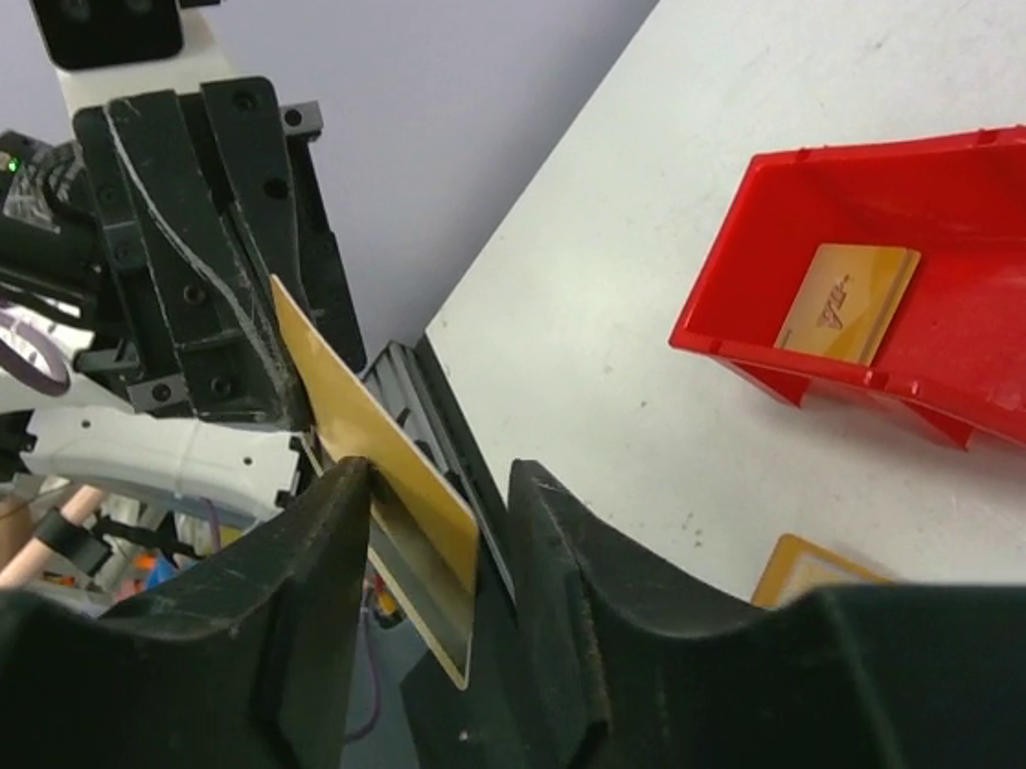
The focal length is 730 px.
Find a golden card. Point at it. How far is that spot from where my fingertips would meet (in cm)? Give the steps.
Where the fingertips would meet: pixel (437, 475), depth ≈ 14.9 cm
Golden card: pixel (854, 286), depth ≈ 39.7 cm
Forward = object depth − fingertip depth = 39.7 − 14.9 = 24.8 cm
Right of the fingertips ≈ 22.5 cm
Down from the fingertips ≈ -7.3 cm
Total distance = √(forward² + right² + down²) = √(24.8² + 22.5² + (-7.3)²) = 34.3 cm
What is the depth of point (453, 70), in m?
0.741
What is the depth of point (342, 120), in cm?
73.9
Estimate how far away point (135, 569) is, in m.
0.989
